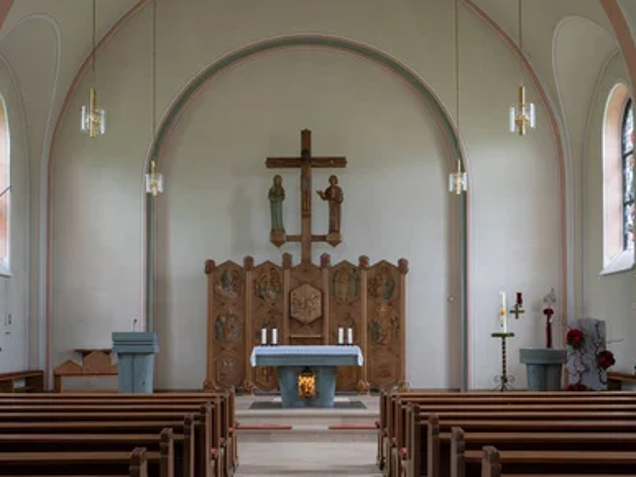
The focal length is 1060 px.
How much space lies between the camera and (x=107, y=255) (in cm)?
1747

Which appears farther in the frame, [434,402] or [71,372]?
[71,372]

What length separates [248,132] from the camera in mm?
17907

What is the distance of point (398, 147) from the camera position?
58.7 ft

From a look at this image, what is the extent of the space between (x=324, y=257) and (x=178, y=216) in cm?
256

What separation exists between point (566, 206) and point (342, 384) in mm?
4670

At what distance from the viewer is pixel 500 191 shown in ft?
57.9

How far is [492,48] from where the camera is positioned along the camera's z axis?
17.7m

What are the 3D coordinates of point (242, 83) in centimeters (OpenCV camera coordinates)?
(-128, -263, 1795)

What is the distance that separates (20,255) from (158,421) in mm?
10364

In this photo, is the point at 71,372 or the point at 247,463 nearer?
the point at 247,463

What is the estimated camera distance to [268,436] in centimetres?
1261

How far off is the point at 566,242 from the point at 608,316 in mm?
1838

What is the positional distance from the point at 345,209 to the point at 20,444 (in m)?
12.2

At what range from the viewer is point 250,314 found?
685 inches

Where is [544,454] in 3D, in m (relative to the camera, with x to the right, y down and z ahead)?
(1.11, 1.06, 5.27)

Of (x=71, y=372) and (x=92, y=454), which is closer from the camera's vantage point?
(x=92, y=454)

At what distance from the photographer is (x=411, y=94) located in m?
17.9

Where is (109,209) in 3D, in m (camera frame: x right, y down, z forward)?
(-3.45, -0.48, 17.57)

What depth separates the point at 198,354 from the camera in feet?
57.5

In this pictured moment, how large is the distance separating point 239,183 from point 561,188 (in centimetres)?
535

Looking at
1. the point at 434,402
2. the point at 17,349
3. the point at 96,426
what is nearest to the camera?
the point at 96,426

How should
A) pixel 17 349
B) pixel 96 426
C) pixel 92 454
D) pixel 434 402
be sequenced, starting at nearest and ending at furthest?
pixel 92 454, pixel 96 426, pixel 434 402, pixel 17 349
